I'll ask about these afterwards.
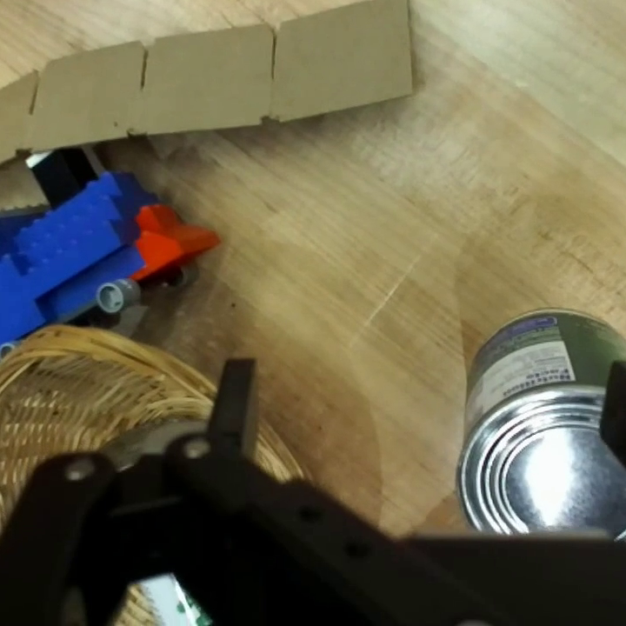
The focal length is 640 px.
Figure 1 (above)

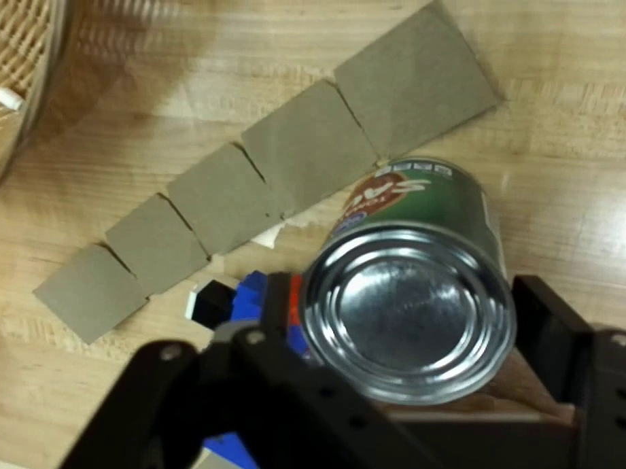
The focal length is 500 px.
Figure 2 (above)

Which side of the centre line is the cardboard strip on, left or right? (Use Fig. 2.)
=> right
